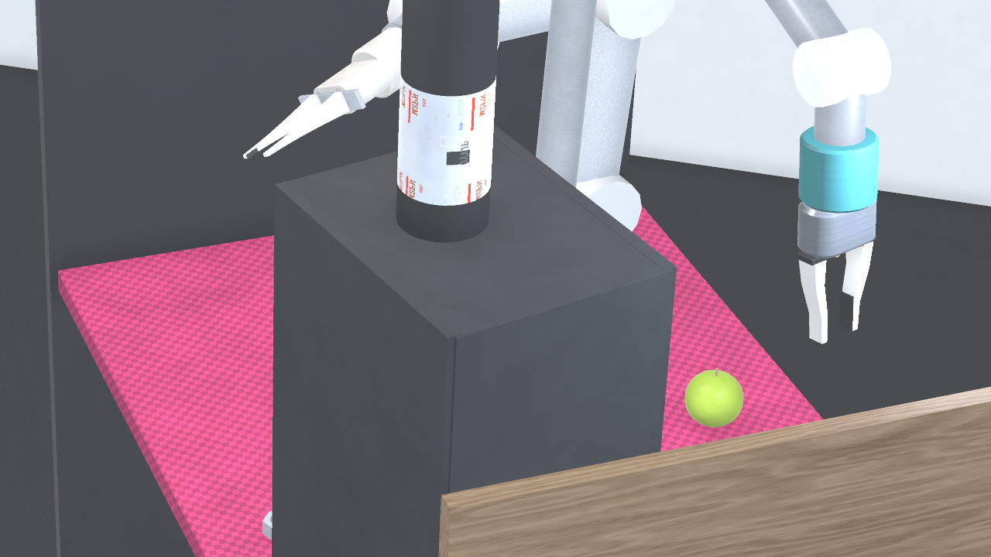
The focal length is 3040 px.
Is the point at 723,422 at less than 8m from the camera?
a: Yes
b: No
a
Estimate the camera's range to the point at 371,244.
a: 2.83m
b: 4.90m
a
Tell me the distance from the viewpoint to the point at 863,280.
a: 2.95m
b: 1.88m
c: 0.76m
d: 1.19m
a
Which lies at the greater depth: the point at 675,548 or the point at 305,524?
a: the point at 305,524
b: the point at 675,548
a
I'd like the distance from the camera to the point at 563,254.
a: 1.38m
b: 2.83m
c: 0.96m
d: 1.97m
b
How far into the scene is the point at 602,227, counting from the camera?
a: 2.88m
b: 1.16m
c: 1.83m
a
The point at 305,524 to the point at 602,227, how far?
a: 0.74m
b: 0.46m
b
